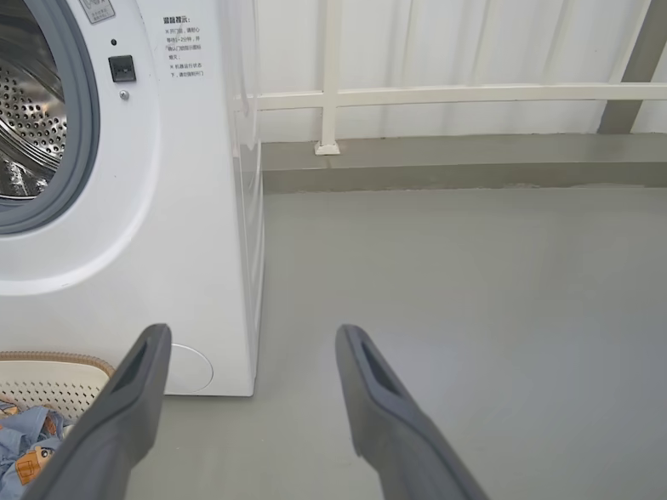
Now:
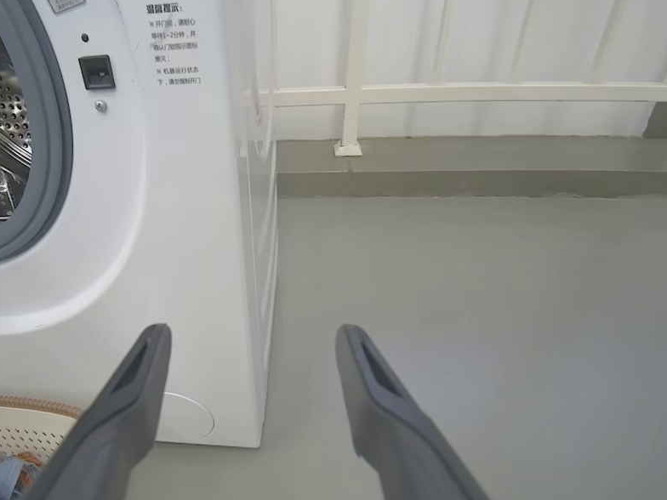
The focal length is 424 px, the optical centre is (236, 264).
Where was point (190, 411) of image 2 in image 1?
[192, 362]
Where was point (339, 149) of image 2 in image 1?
[318, 148]
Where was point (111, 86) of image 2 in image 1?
[132, 79]
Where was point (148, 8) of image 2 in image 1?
[164, 19]
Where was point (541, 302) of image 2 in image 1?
[498, 275]
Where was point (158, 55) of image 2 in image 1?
[171, 54]
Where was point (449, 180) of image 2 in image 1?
[420, 174]
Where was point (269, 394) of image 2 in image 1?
[259, 356]
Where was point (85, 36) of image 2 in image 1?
[114, 41]
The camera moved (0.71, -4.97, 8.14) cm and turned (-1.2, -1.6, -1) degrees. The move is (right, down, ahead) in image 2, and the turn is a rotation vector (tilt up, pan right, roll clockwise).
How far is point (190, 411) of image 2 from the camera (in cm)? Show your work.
Match in image 1: (192, 362)
Lens distortion: small
Without the rotation = (192, 362) rotated by (1.2, 1.6, 1) degrees = (202, 352)
Shift in y = 352 − 411 = -59 px
Pixels from centre = 352 − 264 = 88 px
Depth = (focal length × move down − pixels from centre × move ahead) ÷ shift = (424 × (-4.97) − 88 × 8.14) ÷ (-59) = (-2107.28 − 716.32) ÷ (-59) = -2823.6 ÷ (-59) = 47.9 cm
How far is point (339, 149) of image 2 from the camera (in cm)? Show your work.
Match in image 1: (318, 148)
Lens distortion: small
Without the rotation = (318, 148) rotated by (1.2, 1.6, 1) degrees = (333, 139)
Shift in y = 139 − 149 = -10 px
Pixels from centre = 139 − 264 = -125 px
Depth = (focal length × move down − pixels from centre × move ahead) ÷ shift = (424 × (-4.97) − (-125) × 8.14) ÷ (-10) = (-2107.28 − (-1017.5)) ÷ (-10) = -1089.78 ÷ (-10) = 109.0 cm
